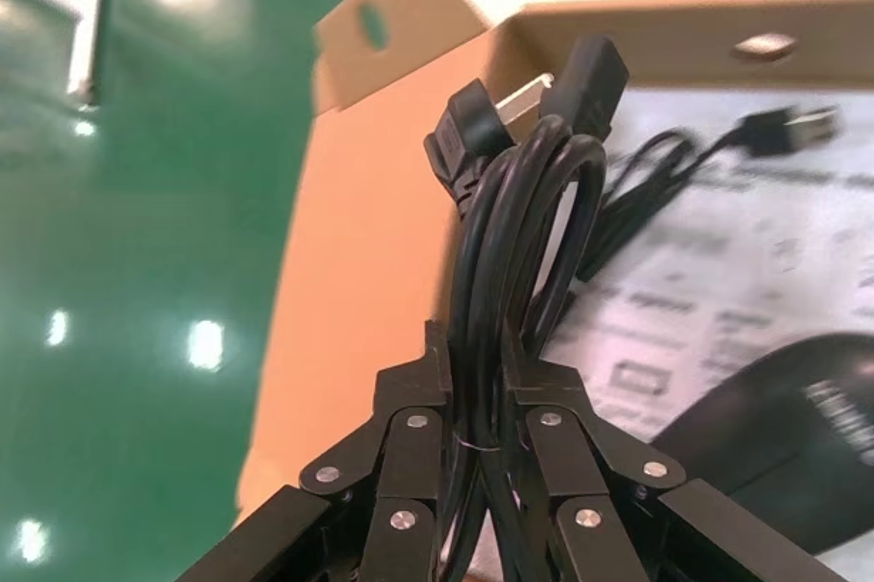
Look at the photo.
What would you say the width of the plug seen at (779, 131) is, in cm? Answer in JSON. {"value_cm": 1.7}
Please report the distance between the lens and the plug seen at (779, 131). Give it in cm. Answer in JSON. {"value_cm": 23.3}
